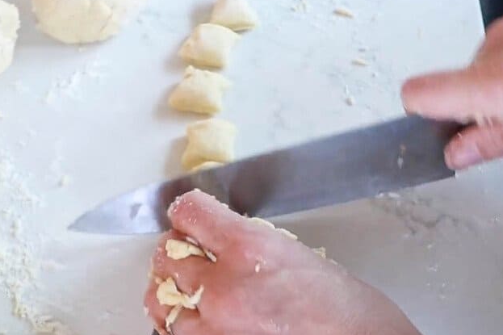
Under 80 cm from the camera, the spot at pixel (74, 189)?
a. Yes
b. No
a.
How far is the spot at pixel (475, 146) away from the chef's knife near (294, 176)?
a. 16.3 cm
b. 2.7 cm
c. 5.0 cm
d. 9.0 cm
d.
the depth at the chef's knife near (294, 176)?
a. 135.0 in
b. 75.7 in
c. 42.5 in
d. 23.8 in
d.
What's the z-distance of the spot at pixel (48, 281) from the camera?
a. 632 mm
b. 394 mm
a.
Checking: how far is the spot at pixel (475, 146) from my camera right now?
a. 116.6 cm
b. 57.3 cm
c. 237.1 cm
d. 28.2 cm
b.
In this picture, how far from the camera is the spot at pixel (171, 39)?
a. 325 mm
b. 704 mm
b.
